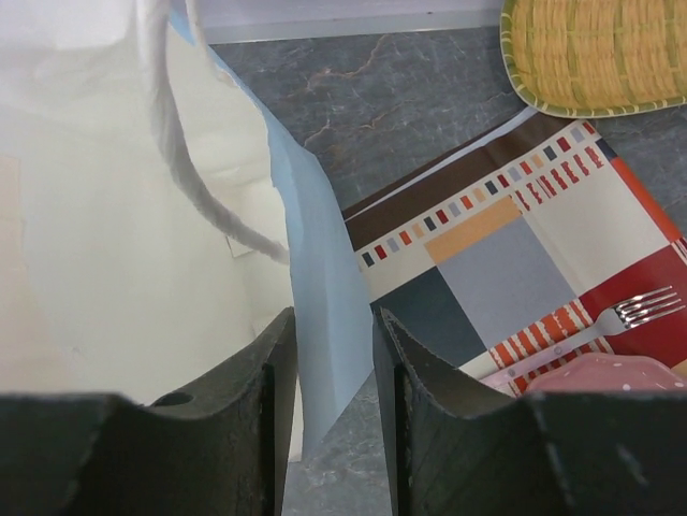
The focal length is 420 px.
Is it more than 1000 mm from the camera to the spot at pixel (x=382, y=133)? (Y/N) N
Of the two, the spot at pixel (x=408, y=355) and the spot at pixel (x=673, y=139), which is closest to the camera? the spot at pixel (x=408, y=355)
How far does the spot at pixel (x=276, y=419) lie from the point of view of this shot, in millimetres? 88 mm
